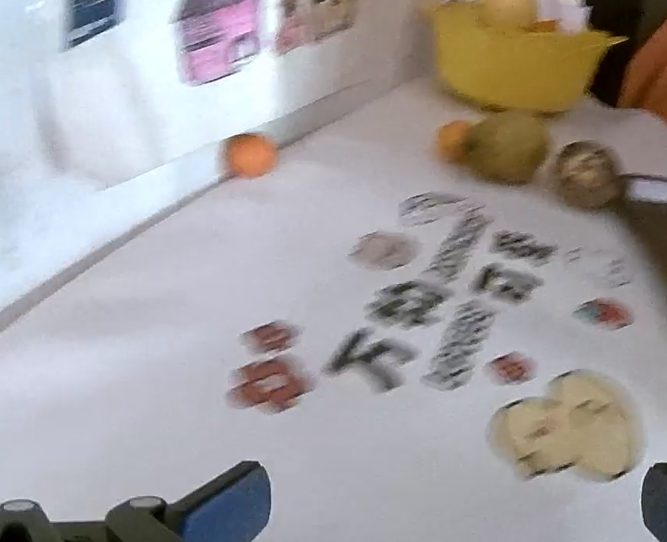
(1) Please tell me the depth of the point at (188, 71) as seen from the camera. [centimeters] Just the number.
Solution: 33.2
(2) Could you estimate how far the point at (455, 48) is from the camera in centimeters? Just the number.
Solution: 55.1
(3) Depth reading at the point at (2, 293) in centimeters? Just the number.
Solution: 26.1
(4) Tell me the distance from the viewpoint to the point at (610, 325). [centimeters] Just the number.
Solution: 27.9
(5) What is the distance between the camera and the point at (425, 518) in centimeters? Just the number.
Solution: 18.4
(6) The point at (326, 289) is how far from the camera in centimeters? Just the number.
Solution: 29.8
(7) what's the real distance the point at (326, 289) to the point at (580, 495)
[centimeters] Just the number.
Solution: 16.0
(8) Now find how far the point at (425, 518) is from the point at (188, 71). [centimeters] Just the number.
Solution: 27.8
